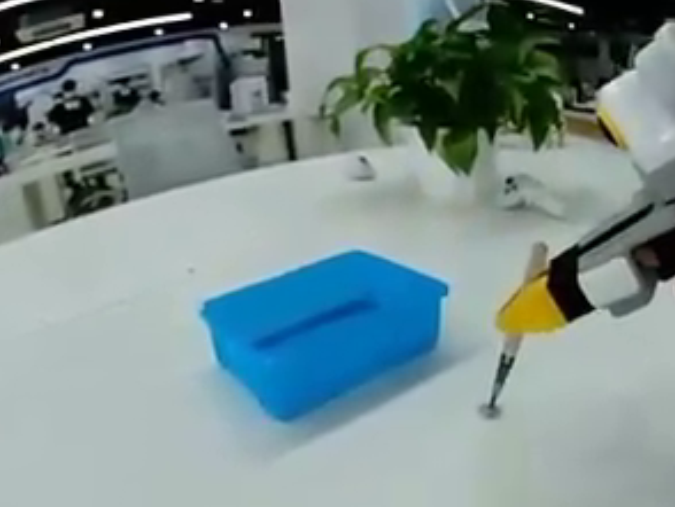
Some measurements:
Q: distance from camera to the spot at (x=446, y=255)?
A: About 58 centimeters.
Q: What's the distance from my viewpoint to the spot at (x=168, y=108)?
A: 167 centimeters from the camera.
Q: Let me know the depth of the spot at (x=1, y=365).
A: Roughly 41 centimeters.
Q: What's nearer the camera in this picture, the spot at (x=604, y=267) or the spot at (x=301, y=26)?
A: It's the spot at (x=604, y=267).
